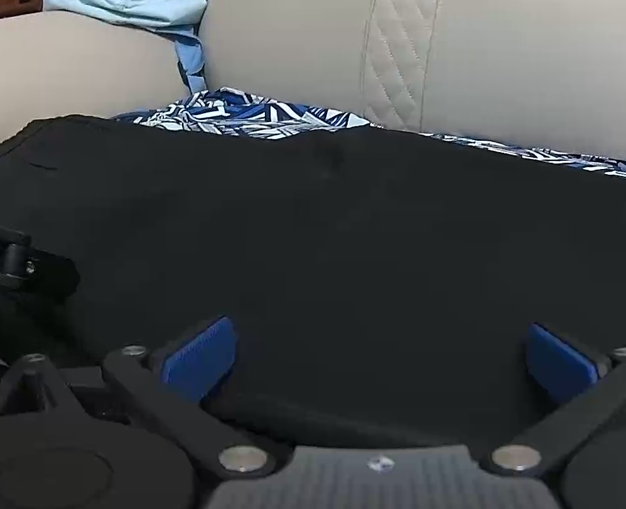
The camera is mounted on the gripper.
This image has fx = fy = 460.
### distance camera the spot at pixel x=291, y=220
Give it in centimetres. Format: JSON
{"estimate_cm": 19.8}

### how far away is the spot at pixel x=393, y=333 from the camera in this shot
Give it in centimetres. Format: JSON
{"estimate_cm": 14.2}

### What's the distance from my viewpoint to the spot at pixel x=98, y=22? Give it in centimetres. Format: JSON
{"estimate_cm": 56.4}

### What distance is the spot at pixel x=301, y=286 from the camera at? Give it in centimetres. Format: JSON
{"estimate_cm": 16.5}

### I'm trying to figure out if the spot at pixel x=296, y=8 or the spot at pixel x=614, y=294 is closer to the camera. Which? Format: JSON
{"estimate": "spot at pixel x=614, y=294"}

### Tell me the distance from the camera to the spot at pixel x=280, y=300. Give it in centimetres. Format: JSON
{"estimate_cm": 15.9}

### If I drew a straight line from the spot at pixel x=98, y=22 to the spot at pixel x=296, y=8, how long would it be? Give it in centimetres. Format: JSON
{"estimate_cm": 29.0}

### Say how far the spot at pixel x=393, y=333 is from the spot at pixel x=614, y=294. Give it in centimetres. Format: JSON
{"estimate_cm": 8.1}

